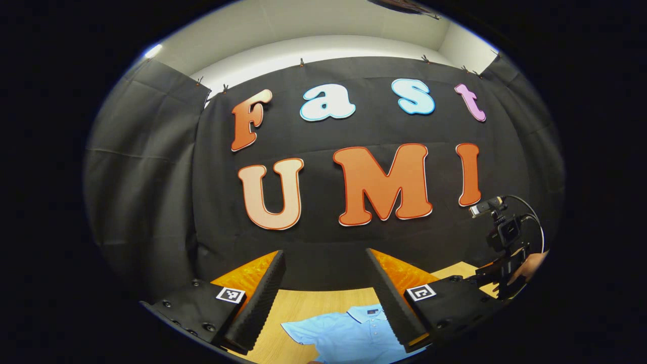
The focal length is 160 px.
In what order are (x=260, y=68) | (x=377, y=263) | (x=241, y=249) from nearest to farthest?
(x=377, y=263) < (x=241, y=249) < (x=260, y=68)

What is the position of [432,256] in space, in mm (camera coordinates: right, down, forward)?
(467, 342, 504)

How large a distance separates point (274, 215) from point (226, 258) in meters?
0.39

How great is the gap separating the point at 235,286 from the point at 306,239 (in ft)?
1.75

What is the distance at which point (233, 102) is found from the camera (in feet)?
2.33

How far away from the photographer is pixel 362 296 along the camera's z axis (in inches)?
20.44

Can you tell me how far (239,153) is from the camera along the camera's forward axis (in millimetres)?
661

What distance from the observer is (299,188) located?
0.60 m

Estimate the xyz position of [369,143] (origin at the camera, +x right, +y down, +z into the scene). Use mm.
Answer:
(174, -175, 569)

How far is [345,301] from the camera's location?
494 mm

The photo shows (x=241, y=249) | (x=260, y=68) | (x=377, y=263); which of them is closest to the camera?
(x=377, y=263)

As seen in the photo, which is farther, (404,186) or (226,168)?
(226,168)

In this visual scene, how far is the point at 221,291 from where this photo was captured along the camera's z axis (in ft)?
0.21

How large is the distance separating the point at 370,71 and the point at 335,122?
0.41 m

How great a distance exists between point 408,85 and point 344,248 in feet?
2.88

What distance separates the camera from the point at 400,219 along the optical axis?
1.756 ft

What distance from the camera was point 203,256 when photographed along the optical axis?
58.0 centimetres

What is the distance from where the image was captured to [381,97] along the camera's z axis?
1.872 feet

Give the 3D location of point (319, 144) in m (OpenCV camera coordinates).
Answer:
(-0.011, -0.176, 0.598)

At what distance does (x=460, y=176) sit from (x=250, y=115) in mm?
1015

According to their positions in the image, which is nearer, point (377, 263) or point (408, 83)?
point (377, 263)

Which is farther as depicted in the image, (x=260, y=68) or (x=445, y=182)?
(x=260, y=68)

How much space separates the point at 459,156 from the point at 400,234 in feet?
1.52
